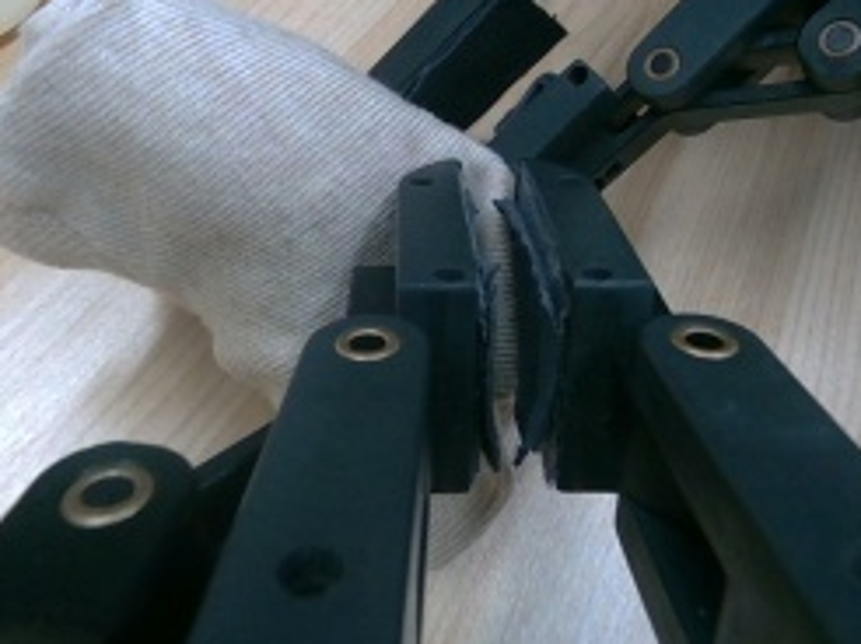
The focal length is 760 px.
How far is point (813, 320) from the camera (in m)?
0.151
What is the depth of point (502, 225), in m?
0.097
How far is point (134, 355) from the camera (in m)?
0.128
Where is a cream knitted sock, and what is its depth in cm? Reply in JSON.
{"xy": [194, 152], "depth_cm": 8.3}
